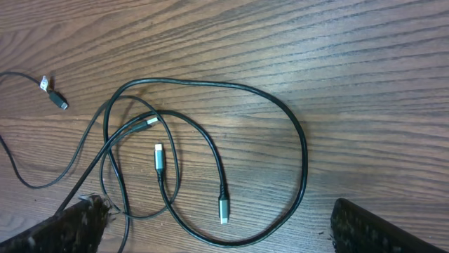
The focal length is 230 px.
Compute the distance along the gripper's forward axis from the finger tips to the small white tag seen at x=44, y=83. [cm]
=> ~21.9cm
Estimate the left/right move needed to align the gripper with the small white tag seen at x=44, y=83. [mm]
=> left: 235mm
